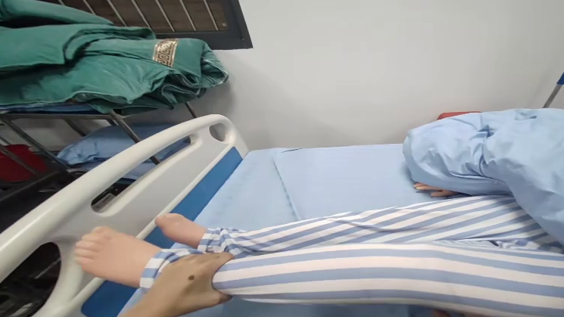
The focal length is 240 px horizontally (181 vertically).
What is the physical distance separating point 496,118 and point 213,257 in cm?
74.0

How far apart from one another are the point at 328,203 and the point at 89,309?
0.525 meters

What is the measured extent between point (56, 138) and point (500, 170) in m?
2.389

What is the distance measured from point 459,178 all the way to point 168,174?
755 mm

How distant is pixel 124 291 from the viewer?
511 millimetres

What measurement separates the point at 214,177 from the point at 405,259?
74.3 centimetres

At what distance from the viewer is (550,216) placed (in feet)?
0.861

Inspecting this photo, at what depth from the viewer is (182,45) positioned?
120.8 centimetres

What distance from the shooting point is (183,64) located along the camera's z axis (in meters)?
1.199

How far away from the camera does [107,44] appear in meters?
1.091

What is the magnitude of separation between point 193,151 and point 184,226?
0.332 m

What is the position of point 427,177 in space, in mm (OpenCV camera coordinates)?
(437, 71, 619)

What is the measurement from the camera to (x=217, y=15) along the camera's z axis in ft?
4.535

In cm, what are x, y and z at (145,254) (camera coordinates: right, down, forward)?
(-20.3, 20.2, 44.0)

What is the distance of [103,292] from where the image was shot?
1.654ft

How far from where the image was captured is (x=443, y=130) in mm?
560

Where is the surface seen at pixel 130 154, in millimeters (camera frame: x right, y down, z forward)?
(-299, -5, 626)

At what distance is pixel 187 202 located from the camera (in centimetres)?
76.9
